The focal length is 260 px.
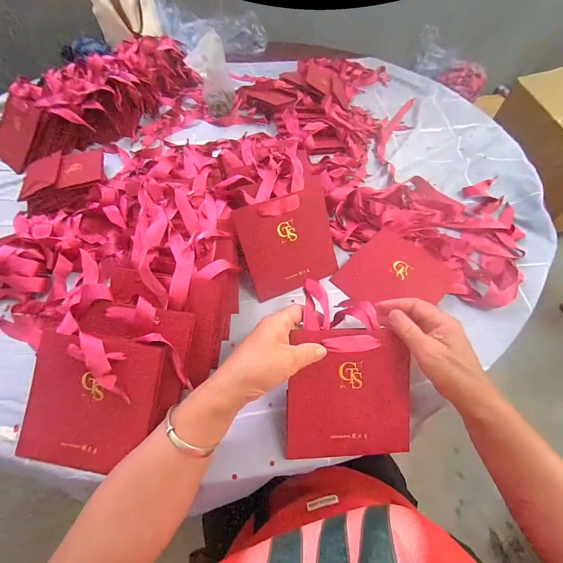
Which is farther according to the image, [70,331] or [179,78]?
[179,78]

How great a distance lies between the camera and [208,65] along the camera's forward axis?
2.077 ft

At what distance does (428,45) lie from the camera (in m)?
1.35

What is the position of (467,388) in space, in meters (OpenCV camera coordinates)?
(0.181, 0.104, 0.256)

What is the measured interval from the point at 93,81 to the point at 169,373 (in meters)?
0.71

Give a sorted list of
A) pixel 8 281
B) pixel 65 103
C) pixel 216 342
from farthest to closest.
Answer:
pixel 65 103, pixel 8 281, pixel 216 342

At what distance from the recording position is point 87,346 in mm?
273

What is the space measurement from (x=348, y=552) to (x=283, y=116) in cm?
75.8

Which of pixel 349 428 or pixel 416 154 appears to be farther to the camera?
pixel 416 154

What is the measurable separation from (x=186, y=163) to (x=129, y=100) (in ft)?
1.10

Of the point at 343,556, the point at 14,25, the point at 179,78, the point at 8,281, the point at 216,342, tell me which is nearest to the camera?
the point at 343,556

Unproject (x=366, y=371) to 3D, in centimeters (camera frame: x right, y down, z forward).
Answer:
(9.5, 10.1, 29.4)

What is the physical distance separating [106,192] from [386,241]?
1.609ft

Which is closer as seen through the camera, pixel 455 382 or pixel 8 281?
pixel 455 382

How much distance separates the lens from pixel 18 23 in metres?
1.08

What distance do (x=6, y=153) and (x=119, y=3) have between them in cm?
62.1

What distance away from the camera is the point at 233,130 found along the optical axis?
69.1cm

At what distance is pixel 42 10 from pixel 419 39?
170.7 centimetres

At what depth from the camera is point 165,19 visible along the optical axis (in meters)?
0.91

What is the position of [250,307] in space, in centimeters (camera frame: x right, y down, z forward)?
(-4.6, 3.9, 39.4)

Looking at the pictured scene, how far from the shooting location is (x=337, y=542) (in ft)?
0.74

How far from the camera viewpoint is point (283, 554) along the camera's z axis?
0.23m

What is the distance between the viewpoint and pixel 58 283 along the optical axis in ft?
1.27
